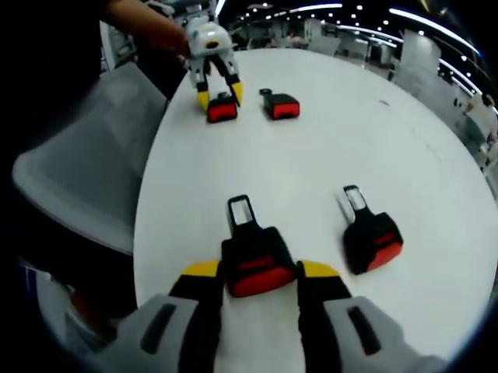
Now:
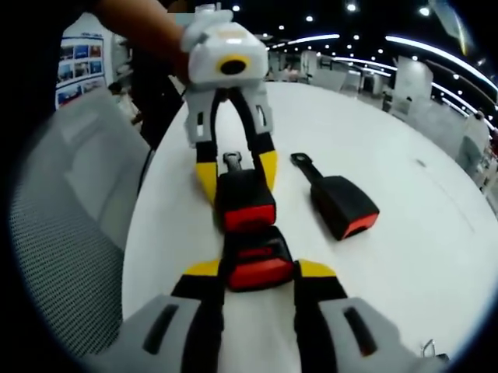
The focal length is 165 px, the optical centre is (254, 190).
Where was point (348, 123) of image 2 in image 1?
[322, 75]
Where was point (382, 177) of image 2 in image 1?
[329, 102]
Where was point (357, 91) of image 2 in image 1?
[364, 59]
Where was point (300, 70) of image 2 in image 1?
[304, 37]
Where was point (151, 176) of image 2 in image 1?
[169, 111]
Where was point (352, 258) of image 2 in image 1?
[281, 128]
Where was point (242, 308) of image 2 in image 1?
[213, 145]
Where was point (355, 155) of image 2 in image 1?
[312, 91]
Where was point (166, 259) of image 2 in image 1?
[179, 137]
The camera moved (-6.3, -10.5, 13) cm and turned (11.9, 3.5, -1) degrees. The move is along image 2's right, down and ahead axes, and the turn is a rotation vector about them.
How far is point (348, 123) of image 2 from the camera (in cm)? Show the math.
In image 1: (322, 75)
Lens distortion: too large to triangulate
Estimated depth ≈ 41.6 cm
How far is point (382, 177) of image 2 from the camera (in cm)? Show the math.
In image 1: (329, 102)
Lens distortion: too large to triangulate
Estimated depth ≈ 21.1 cm
